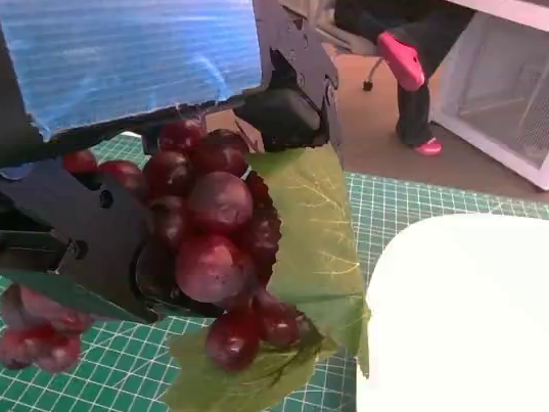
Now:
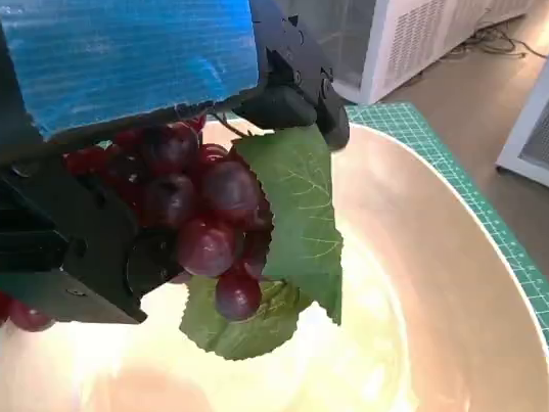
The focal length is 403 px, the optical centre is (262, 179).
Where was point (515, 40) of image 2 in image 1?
out of view
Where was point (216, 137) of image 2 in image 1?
[529, 233]
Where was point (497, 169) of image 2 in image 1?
out of view
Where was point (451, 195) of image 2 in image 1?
out of view
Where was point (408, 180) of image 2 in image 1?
out of view
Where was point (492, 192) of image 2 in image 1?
out of view
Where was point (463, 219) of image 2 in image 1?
out of view
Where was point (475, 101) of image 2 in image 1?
out of view
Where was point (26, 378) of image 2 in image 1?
out of view
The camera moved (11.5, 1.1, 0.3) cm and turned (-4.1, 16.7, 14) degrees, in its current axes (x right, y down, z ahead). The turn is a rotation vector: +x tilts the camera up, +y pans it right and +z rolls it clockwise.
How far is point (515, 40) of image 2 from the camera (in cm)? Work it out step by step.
Match in image 1: out of view, so can't triangulate
Estimated depth ≈ 231.8 cm
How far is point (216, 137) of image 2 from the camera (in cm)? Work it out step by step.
Match in image 1: (529, 233)
Lens distortion: small
With the camera's turn undone = (529, 233) rotated by (4.1, -16.7, -14) degrees = (385, 155)
Disparity in x = 385 - 216 = 169 px
Pixels from centre = 385 - 262 = 123 px
Depth = (focal length * move right - pixels from centre * move ahead) / disparity = (403 * 11.5 - 123 * 0.3) / 169 = (4634.5 - 36.9) / 169 = 4597.6 / 169 = 27.2 cm
